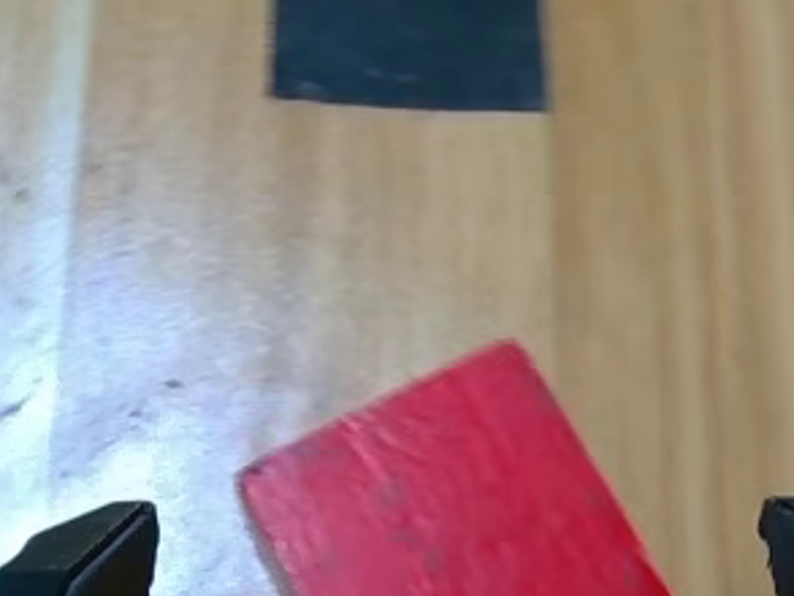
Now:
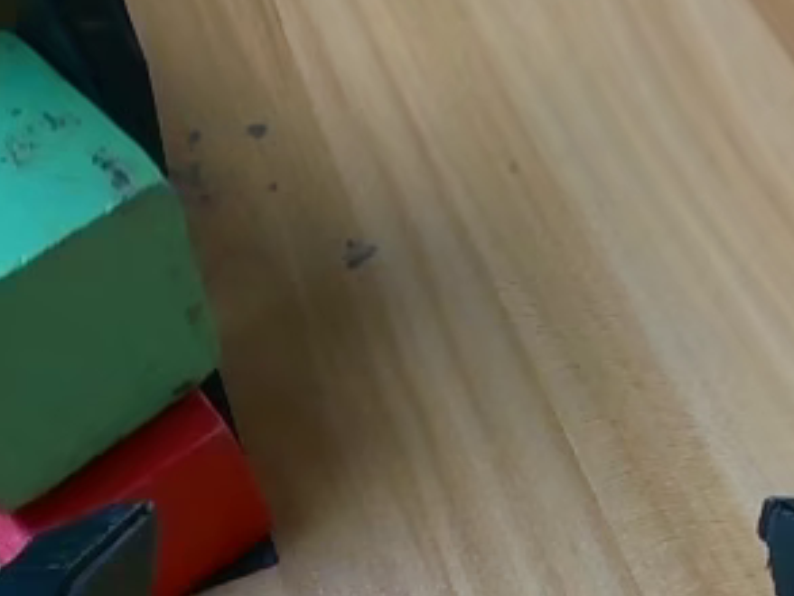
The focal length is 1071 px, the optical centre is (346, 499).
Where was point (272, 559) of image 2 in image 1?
[547, 106]
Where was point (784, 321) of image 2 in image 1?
out of view
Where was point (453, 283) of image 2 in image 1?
out of view
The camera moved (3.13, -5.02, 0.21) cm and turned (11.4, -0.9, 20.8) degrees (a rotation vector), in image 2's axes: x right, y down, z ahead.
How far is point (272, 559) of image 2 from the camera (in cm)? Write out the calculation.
In image 1: (547, 106)
Lens distortion: small
Without the rotation = (547, 106) rotated by (-11.4, 0.9, -20.8) degrees = (445, 284)
Shift in y = 284 − 559 = -275 px
Pixels from centre = 284 − 499 = -215 px
Depth = (focal length × move down − pixels from centre × move ahead) ÷ shift = (1071 × (-5.02) − (-215) × 0.21) ÷ (-275) = (-5376.42 − (-45.15)) ÷ (-275) = -5331.27 ÷ (-275) = 19.4 cm
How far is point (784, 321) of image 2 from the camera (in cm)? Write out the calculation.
In image 1: out of view, so can't triangulate
Depth by eye ≈ 20.2 cm
